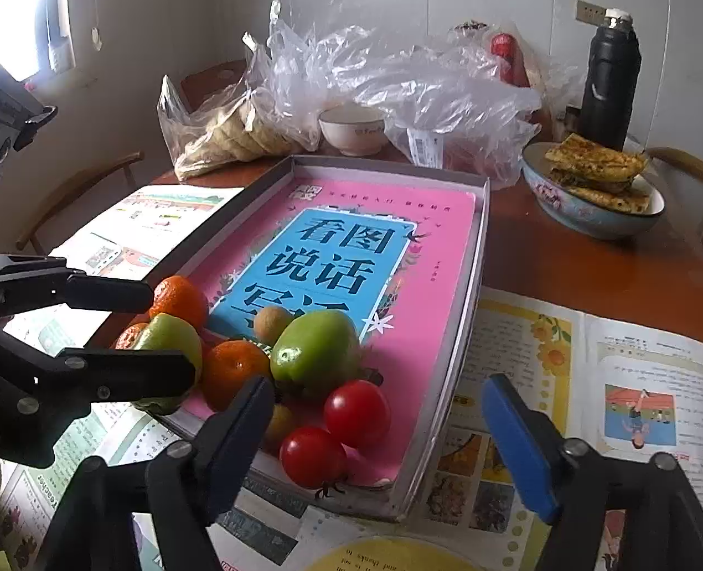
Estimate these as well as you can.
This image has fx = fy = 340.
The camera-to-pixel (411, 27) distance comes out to 859 mm.
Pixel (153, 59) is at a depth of 870 mm.
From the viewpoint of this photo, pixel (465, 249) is 268 mm away.
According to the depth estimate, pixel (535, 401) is 172 mm from the camera.
